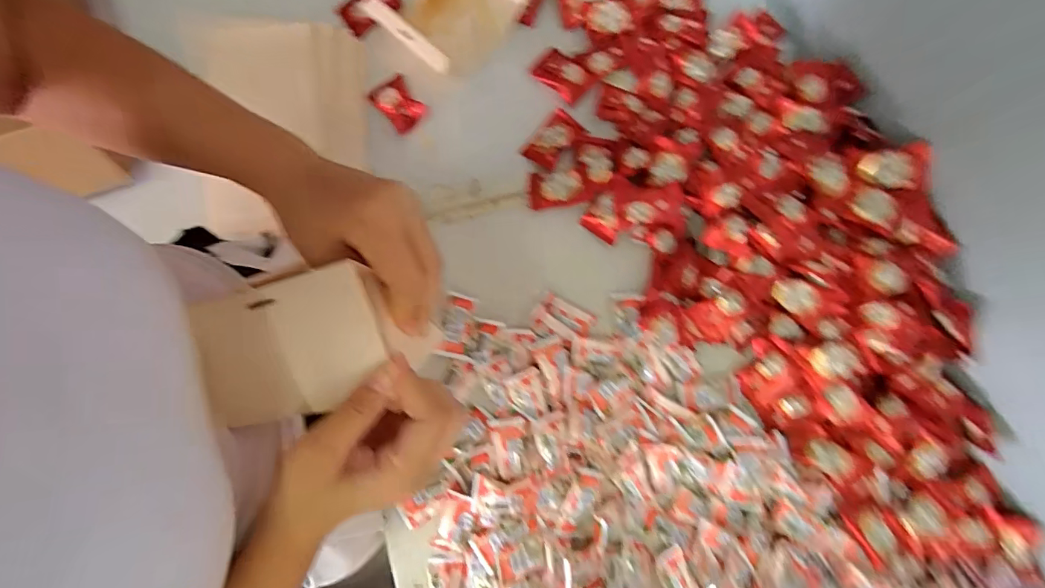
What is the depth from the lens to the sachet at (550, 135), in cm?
61.4
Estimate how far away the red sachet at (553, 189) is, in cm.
59.3
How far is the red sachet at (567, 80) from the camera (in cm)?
63.1
